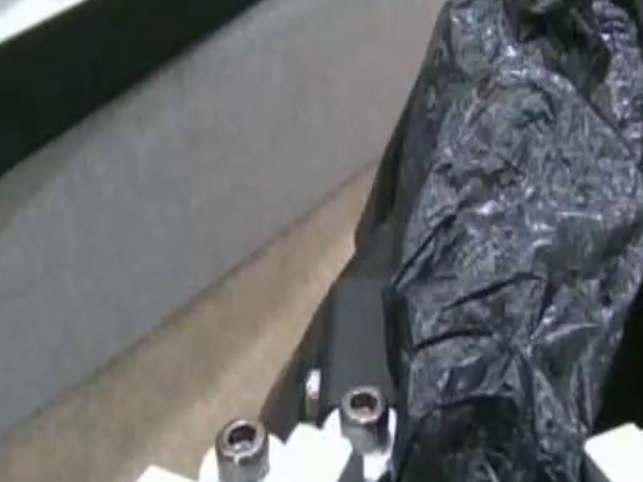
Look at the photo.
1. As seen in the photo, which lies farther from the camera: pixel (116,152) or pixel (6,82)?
Pixel (116,152).
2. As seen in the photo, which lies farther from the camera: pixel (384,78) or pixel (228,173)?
Pixel (384,78).
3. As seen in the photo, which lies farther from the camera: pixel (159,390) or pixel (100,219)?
Pixel (159,390).
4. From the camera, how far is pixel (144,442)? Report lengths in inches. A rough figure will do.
18 inches.
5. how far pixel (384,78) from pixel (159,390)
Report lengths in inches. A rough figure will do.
11 inches.
